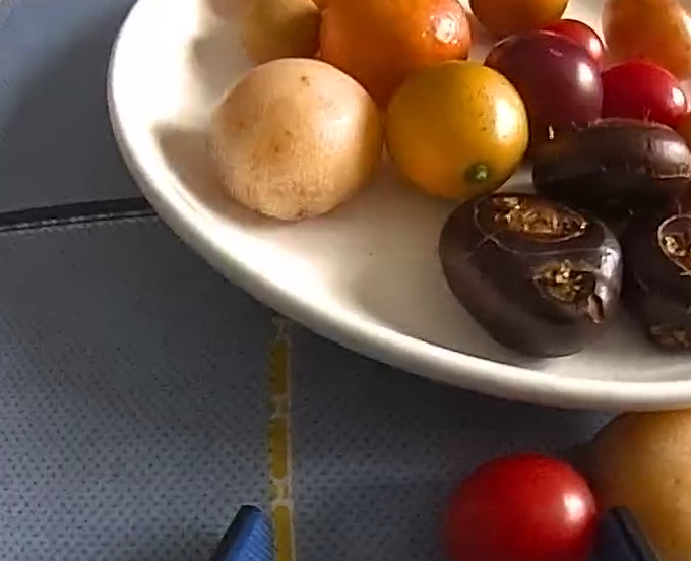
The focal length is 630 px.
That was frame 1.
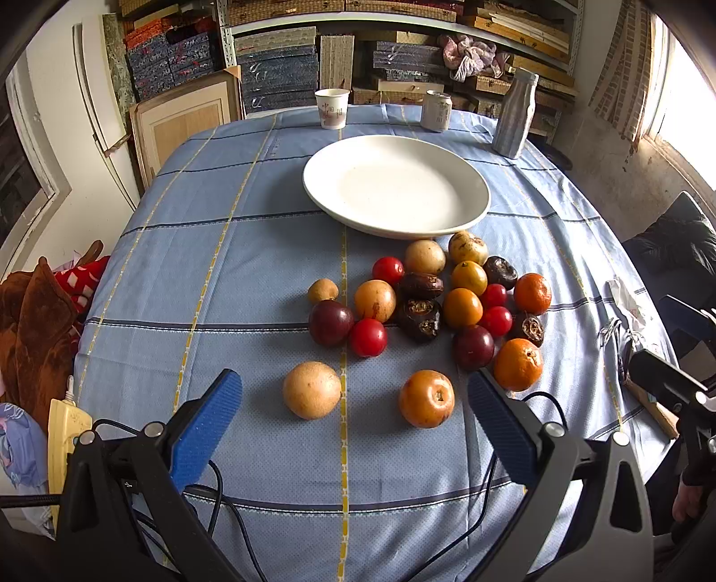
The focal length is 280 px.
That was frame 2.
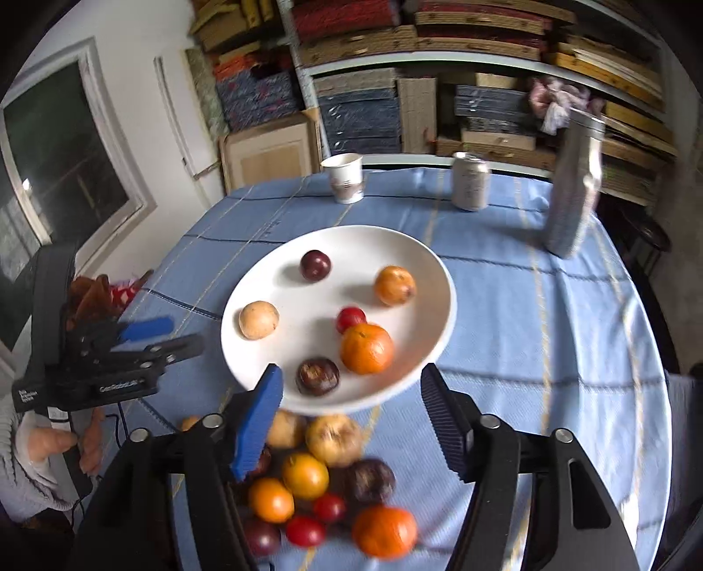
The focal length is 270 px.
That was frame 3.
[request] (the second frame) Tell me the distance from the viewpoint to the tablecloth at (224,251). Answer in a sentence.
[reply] The camera depth at the tablecloth at (224,251) is 0.307 metres.
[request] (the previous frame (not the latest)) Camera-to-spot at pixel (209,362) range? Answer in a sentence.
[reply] The estimated depth of the spot at pixel (209,362) from the camera is 0.230 metres.
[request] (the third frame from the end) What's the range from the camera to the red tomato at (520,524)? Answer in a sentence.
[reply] From the lens, the red tomato at (520,524) is about 0.101 metres away.
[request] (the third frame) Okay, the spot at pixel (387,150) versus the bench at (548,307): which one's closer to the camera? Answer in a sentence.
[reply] Between the bench at (548,307) and the spot at pixel (387,150), the nearer to the camera turns out to be the bench at (548,307).
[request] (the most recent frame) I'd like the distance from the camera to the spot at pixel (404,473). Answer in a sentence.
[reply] The estimated depth of the spot at pixel (404,473) from the camera is 0.184 metres.
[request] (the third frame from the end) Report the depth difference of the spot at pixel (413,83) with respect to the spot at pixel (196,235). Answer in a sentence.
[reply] From the viewpoint, the spot at pixel (413,83) is farther than the spot at pixel (196,235) by approximately 0.028 metres.
